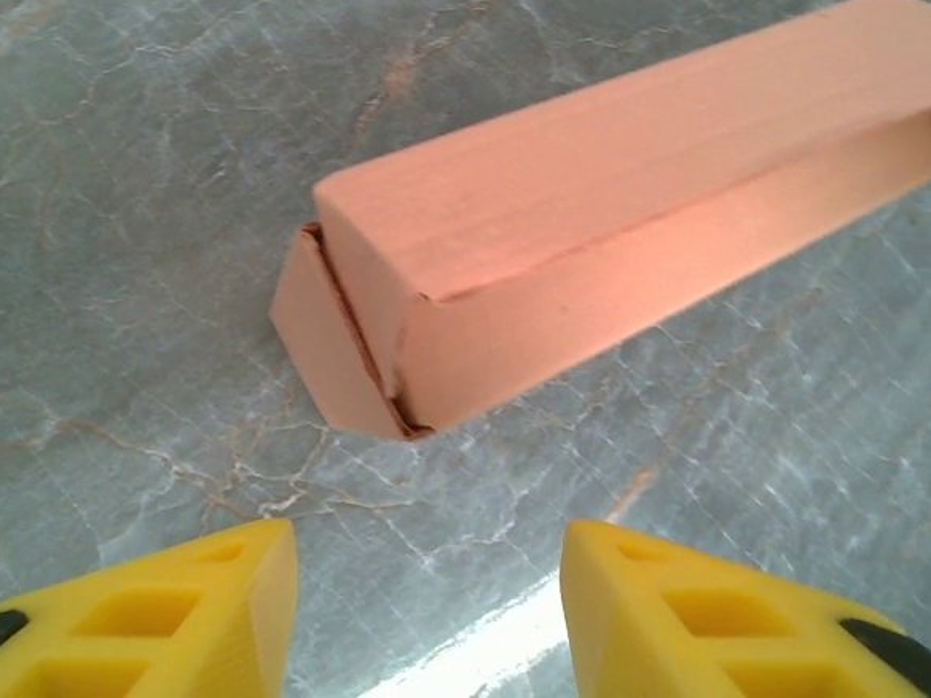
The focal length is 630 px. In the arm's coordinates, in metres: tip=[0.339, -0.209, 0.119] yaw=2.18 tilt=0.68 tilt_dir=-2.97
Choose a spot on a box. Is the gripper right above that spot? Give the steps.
Box: pixel (604, 220)
Going straight down, the gripper lands at: (322, 480)
Gap right in the picture ≈ 0.022 m
Gap up in the picture ≈ 0.047 m
Picture right, in the arm's axes = (cos(yaw), sin(yaw)) = (cos(2.18), sin(2.18)) = (-0.572, 0.820)
Picture up, in the arm's axes = (-sin(yaw), cos(yaw)) = (-0.820, -0.572)
Move = gap right × picture right + gap up × picture up = 0.022 × (-0.572, 0.820) + 0.047 × (-0.820, -0.572) = (-0.051, -0.009) m
Goal = tip + move = (0.339, -0.209) + (-0.051, -0.009) = (0.288, -0.218) m
Length of the move = √((-0.051)² + (-0.009)²) = 0.052 m
Lined up (within 0.02 m)? 0.052 ≥ 0.02, so no
